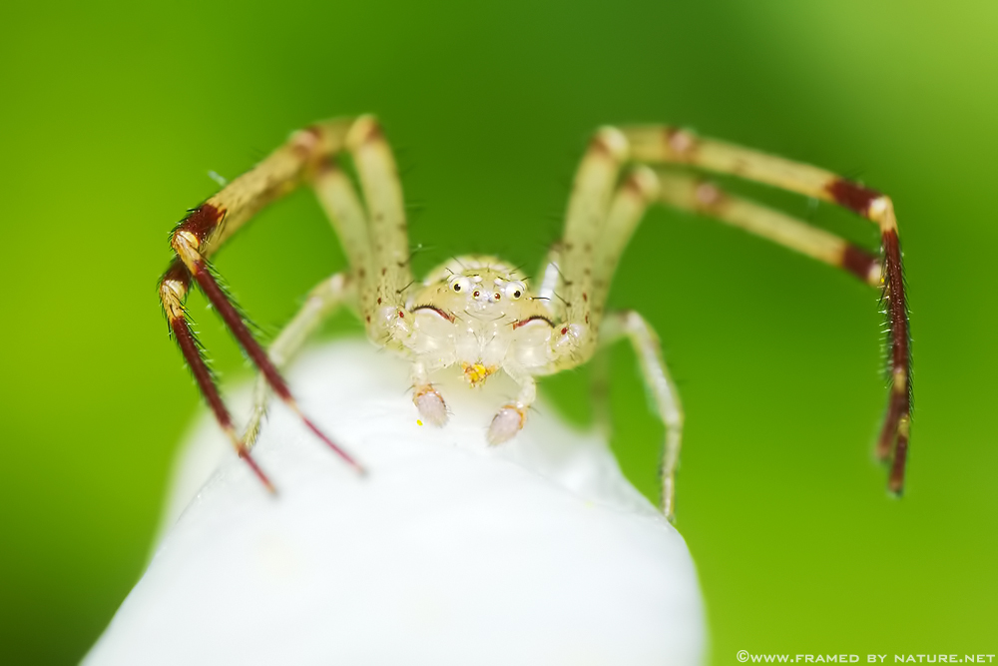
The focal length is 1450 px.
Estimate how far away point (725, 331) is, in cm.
2.5
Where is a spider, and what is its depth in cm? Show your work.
Pixel: (500, 296)
Edge pixels: (159, 284), (901, 272)
Size in the image = √((901 − 159)² + (284 − 272)²) = 742 px
True size ≈ 1.2 cm
Depth = focal length × true size / size in the image = 1450 × 1.2 / 742 = 2.3 cm
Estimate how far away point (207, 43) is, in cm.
2.5
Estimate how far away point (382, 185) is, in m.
0.024
